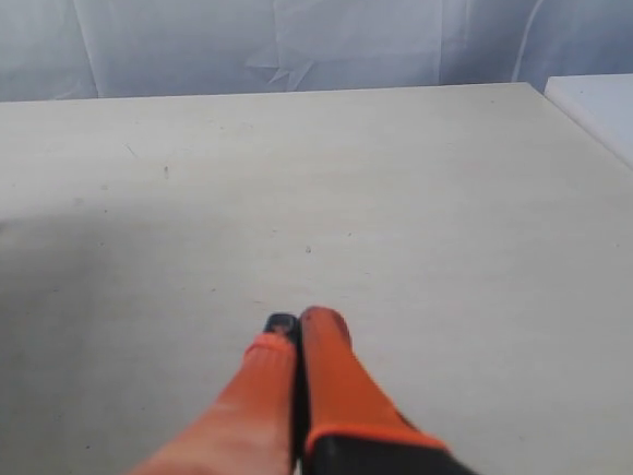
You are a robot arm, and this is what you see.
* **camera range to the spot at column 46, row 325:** 36 centimeters.
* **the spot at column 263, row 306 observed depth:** 38 centimeters.
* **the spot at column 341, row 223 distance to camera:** 45 centimeters.
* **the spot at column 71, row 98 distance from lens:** 73 centimeters.
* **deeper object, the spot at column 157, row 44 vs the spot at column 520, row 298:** The spot at column 157, row 44.
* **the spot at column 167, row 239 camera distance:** 44 centimeters.
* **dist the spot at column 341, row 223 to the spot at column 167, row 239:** 14 centimeters.
